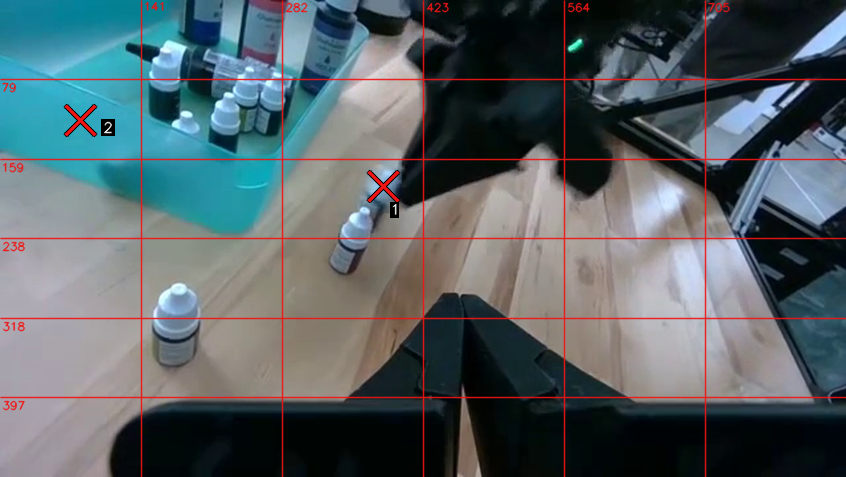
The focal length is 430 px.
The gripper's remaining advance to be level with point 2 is 13.5cm.
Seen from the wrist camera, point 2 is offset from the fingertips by 19.4cm to the left.
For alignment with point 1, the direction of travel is left.
